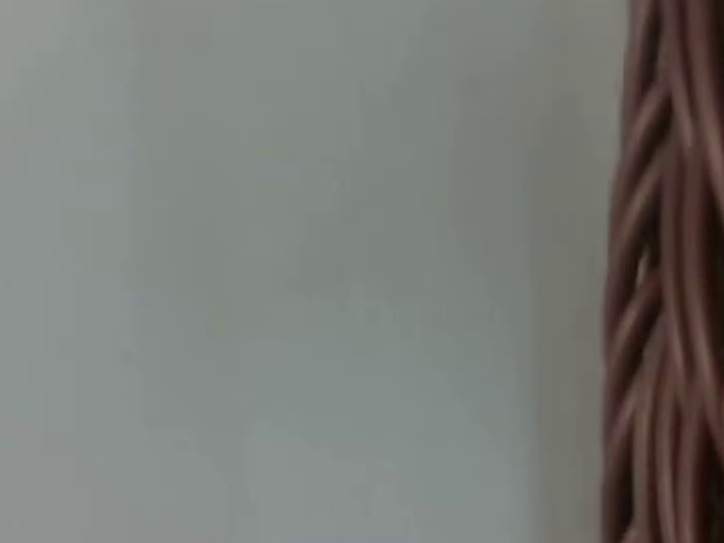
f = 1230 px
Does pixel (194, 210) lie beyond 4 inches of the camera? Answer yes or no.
yes
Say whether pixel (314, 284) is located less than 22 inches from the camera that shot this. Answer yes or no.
yes
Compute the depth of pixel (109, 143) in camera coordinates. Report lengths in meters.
0.209 meters
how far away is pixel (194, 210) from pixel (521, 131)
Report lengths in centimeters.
6.6 centimeters
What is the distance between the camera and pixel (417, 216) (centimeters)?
22.9 centimeters
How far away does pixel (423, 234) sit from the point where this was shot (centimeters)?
23.0 centimeters
